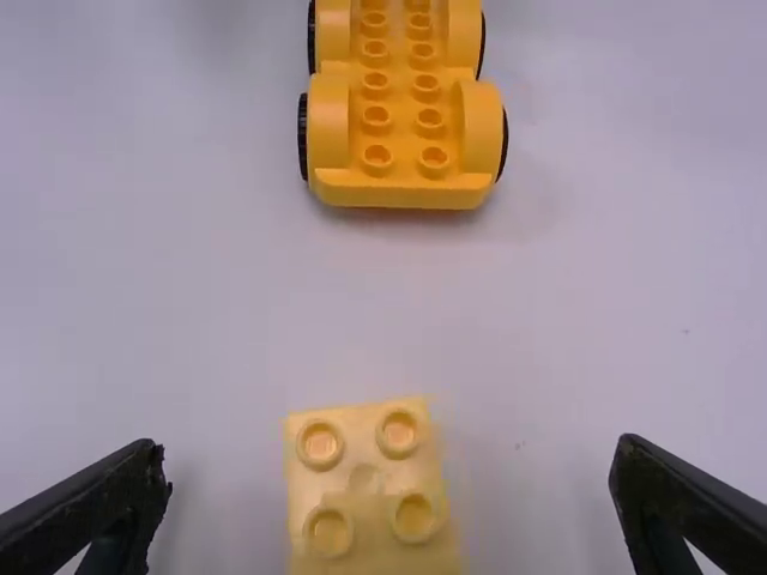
Pulled directly away from the camera, would the wheel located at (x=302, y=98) lead the way ahead of the yellow block located at (x=368, y=509)?
=> yes
Pulled directly away from the camera, would the wheel lead the way ahead of the yellow block located at (x=368, y=509)?
=> yes
